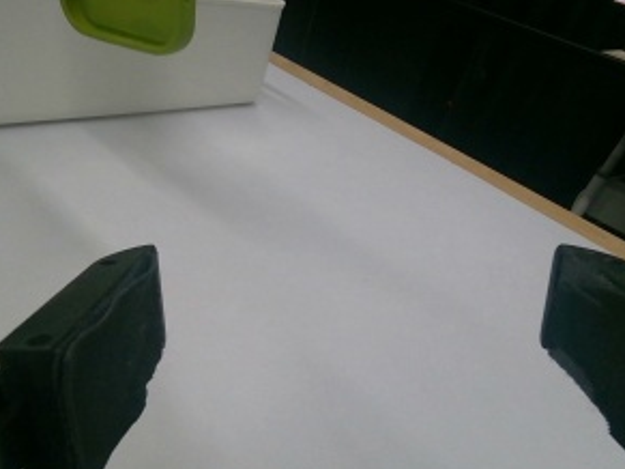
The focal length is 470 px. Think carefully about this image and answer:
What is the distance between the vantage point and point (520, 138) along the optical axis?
5.334 feet

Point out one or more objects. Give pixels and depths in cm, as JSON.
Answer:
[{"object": "bin", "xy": [18, 78], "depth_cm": 29.5}, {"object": "case", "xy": [129, 13], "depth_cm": 22.2}]

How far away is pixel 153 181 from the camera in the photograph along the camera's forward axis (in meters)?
0.303

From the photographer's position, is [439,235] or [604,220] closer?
[439,235]

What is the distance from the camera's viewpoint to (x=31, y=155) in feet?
0.956

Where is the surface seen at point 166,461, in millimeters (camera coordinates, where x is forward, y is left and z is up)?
(162, 51, -79)

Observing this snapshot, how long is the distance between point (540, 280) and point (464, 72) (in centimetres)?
133.7

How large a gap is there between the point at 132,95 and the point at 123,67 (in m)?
0.023

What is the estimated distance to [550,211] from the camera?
47.3 cm

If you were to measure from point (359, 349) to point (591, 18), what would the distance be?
162.8 centimetres

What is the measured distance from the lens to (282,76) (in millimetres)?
557

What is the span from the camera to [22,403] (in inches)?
2.40

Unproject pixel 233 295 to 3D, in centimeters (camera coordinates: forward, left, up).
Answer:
(23.6, 4.0, -3.1)

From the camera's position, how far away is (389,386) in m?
0.215

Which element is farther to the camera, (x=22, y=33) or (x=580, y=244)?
(x=580, y=244)

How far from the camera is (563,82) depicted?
4.927ft

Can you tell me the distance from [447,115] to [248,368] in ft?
4.991

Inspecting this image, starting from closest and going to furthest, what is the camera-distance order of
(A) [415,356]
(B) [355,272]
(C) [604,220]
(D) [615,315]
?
(D) [615,315], (A) [415,356], (B) [355,272], (C) [604,220]
